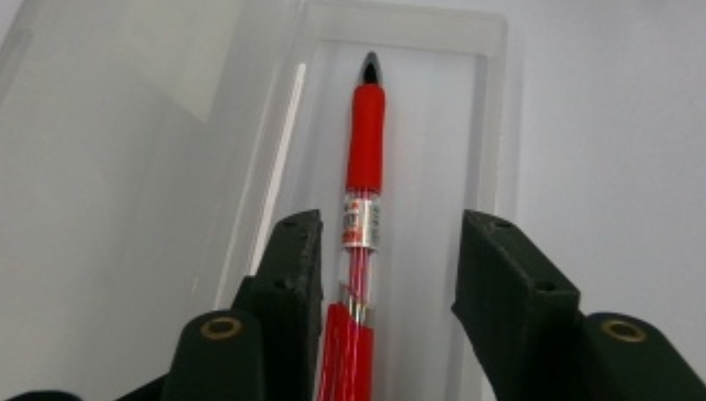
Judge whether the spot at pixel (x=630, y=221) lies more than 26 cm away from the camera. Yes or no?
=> no
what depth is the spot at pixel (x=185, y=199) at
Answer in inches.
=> 6.2
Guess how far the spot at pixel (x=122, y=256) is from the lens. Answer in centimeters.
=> 14.8
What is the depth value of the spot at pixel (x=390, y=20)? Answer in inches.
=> 7.6
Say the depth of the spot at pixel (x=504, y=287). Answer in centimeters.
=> 8.1
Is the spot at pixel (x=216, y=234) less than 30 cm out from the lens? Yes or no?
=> yes
